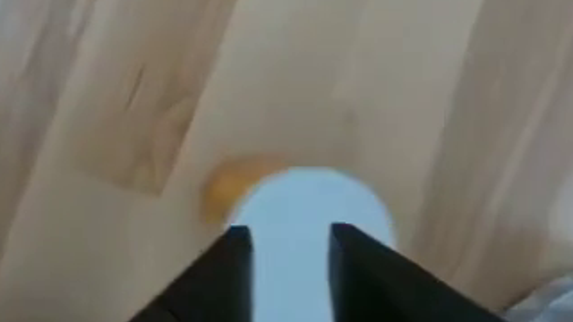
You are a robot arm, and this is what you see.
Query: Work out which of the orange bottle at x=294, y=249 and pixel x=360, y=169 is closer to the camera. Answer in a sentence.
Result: Comparing the orange bottle at x=294, y=249 and pixel x=360, y=169, the smaller distance from the camera belongs to the orange bottle at x=294, y=249.
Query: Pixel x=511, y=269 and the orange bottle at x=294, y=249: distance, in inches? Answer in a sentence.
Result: A straight line from pixel x=511, y=269 to the orange bottle at x=294, y=249 would be 5.3 in long.
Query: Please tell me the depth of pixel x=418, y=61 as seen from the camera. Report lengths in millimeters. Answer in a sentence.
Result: In camera coordinates, pixel x=418, y=61 has a depth of 226 mm.
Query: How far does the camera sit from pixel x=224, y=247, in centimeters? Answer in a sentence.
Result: The depth of pixel x=224, y=247 is 9.4 cm.
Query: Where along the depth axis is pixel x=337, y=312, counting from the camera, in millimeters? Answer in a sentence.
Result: From the viewpoint of this photo, pixel x=337, y=312 is 99 mm away.
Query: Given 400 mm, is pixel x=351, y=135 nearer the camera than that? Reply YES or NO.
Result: YES
